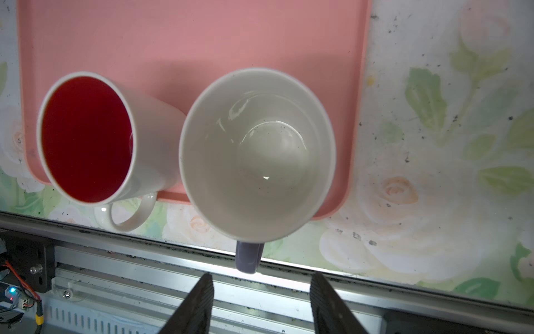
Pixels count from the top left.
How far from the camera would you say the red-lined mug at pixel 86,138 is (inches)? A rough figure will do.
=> Its depth is about 6in.
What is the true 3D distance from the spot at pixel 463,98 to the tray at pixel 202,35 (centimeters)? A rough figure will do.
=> Approximately 24cm.
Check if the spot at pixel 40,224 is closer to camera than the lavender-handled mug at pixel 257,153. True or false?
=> False
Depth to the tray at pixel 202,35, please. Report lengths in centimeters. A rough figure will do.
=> The camera is 19cm from the tray at pixel 202,35.
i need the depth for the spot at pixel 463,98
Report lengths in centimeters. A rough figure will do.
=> 15cm.
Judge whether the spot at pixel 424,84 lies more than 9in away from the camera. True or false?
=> False
